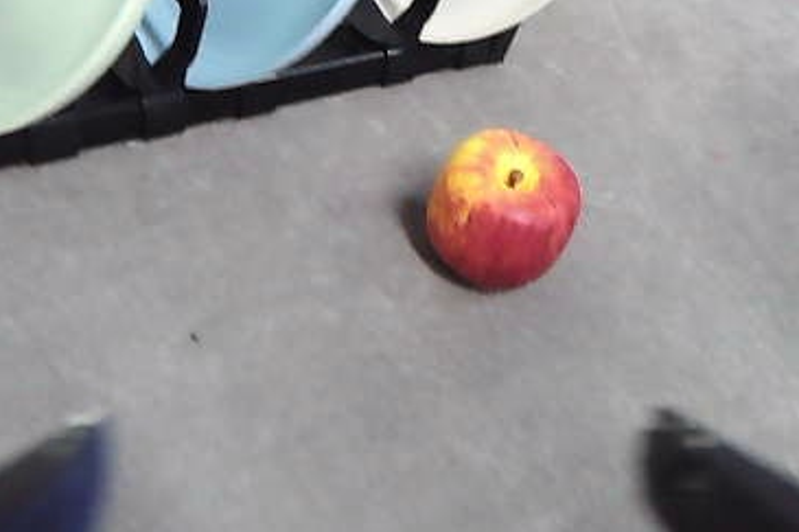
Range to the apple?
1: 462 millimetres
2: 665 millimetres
1
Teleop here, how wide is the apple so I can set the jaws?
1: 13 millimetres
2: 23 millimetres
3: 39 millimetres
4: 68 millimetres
4
